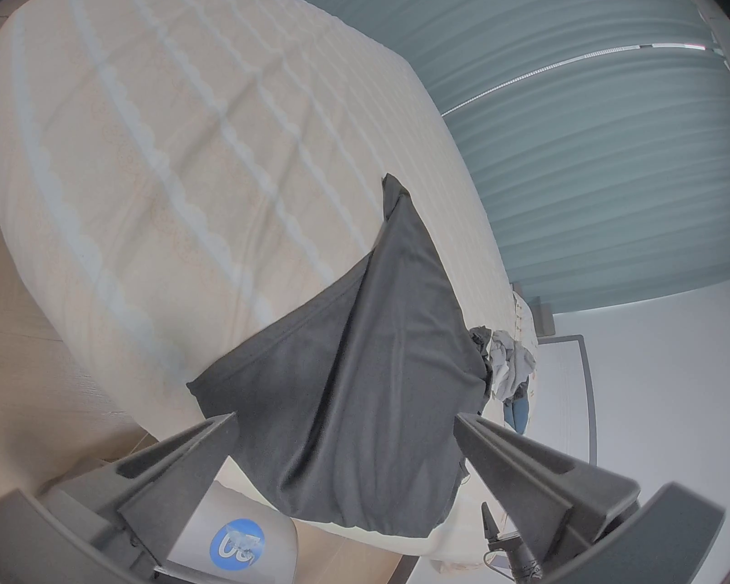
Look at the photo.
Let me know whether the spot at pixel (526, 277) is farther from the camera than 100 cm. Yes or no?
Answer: yes
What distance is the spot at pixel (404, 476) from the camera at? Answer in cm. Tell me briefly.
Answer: The range from the camera to the spot at pixel (404, 476) is 26.4 cm.
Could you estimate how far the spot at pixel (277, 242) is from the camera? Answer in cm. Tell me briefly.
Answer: Measured from the camera, the spot at pixel (277, 242) is 19.3 cm away.
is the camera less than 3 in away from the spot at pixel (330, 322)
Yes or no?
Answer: no
